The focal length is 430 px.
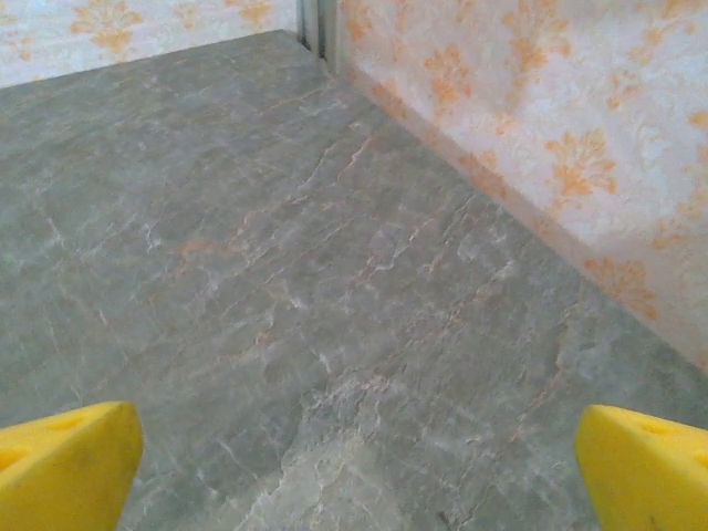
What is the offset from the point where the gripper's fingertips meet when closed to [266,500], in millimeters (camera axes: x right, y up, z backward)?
(-40, -68, -93)

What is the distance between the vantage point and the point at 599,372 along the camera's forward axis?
0.773ft

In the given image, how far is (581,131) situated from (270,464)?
28.0 centimetres

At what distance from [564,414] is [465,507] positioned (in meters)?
0.072

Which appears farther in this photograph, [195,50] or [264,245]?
[195,50]

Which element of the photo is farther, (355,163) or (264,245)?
(355,163)

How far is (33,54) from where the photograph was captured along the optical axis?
375 mm

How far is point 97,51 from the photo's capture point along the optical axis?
0.400 meters

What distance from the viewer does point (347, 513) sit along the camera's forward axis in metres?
0.185

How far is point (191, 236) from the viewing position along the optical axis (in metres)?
0.280

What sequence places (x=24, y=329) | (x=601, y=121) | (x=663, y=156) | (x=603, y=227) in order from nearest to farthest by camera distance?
(x=24, y=329) → (x=663, y=156) → (x=601, y=121) → (x=603, y=227)

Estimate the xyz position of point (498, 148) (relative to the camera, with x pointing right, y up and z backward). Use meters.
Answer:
(0.116, 0.094, -0.358)

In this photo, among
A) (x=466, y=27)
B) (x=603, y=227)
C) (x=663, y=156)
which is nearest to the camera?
(x=663, y=156)

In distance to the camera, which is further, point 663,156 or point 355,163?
point 355,163

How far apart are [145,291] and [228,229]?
0.065 metres

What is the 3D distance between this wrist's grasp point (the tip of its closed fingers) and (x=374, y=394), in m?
0.131

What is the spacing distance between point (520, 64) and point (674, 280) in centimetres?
18.0

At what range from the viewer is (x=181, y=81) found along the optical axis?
1.313 ft

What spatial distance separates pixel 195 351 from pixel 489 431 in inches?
6.15

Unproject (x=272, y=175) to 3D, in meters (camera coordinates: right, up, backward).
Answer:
(-0.064, 0.065, -0.323)

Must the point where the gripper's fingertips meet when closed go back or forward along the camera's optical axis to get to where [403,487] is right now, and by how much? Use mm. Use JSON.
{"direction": "forward", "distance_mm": 100}

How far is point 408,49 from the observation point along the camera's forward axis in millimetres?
400

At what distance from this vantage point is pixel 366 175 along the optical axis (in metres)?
0.330

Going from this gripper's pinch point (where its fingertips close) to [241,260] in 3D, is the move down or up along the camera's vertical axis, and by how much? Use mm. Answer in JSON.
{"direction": "up", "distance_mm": 36}

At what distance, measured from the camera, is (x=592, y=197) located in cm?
30.3

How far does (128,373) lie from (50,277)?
0.288 feet

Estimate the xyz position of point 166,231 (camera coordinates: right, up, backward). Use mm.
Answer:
(-125, 20, -281)
